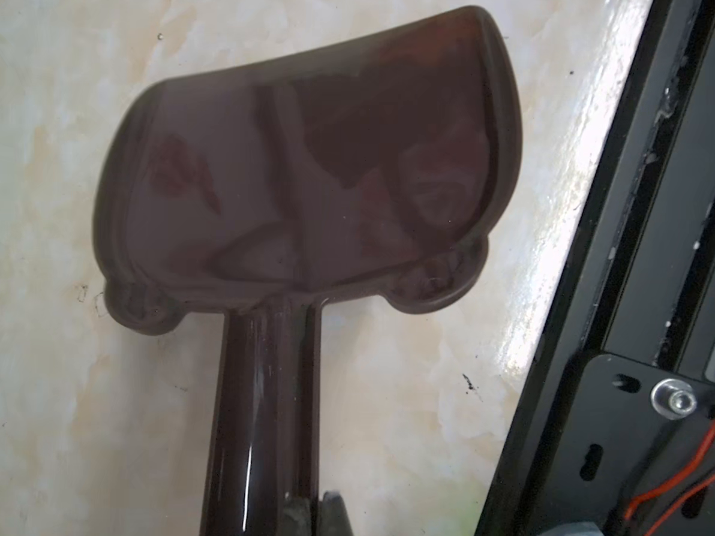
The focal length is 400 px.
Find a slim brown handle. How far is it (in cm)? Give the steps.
Position in the image: (264, 444)
Endpoints: (206, 481), (316, 494)
Span in the image = sqrt((316 - 206)^2 + (494 - 481)^2) = 111 px
Actual span: about 2.7 cm
Depth = focal length * actual span / span in the image = 400 * 2.7 / 111 = 9.7 cm
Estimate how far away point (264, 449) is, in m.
0.10
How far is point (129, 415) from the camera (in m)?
0.23
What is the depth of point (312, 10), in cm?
20.4
